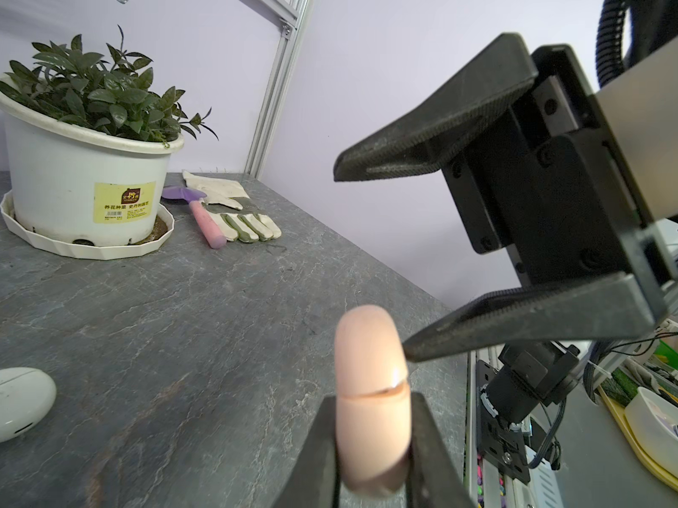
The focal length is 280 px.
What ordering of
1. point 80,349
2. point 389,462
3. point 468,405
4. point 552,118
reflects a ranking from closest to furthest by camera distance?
point 389,462
point 552,118
point 80,349
point 468,405

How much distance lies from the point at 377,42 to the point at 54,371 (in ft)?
2.568

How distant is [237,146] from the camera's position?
82.0cm

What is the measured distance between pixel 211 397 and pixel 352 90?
2.311 ft

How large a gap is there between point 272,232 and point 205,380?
12.58 inches

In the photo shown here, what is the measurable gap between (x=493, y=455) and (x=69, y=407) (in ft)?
1.413

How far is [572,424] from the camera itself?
47.6cm

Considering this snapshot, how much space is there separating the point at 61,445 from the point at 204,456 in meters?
0.093

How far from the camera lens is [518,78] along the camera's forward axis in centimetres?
8.8

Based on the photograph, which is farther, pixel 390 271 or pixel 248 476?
pixel 390 271

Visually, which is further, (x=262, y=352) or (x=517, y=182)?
(x=262, y=352)

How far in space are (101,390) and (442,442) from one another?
0.298 m

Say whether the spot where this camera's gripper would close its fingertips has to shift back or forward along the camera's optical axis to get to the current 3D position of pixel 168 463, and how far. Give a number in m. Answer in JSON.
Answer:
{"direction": "forward", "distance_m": 0.139}

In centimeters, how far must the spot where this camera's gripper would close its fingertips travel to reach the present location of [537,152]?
10.8

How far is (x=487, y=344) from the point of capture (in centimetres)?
9.2

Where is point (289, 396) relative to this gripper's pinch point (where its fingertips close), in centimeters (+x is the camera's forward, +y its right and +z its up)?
(22.2, -6.1, -9.5)

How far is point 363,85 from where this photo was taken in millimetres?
714

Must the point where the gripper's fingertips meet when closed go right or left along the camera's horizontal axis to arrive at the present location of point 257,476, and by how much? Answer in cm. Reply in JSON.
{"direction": "left", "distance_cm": 7.6}

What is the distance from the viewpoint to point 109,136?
0.316 m

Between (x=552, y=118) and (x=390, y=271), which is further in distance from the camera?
(x=390, y=271)

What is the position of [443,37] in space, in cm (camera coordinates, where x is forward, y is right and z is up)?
(61.7, 23.9, 45.7)

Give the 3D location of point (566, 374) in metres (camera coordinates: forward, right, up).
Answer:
(0.323, 0.278, -0.137)

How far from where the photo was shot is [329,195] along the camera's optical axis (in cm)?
81.0

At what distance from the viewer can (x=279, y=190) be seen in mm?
882

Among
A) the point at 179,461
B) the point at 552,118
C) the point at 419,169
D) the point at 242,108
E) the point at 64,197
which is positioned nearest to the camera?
the point at 552,118

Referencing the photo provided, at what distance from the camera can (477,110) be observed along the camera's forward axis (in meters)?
0.096

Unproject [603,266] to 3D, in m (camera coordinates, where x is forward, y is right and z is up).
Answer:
(0.090, 0.091, -0.004)
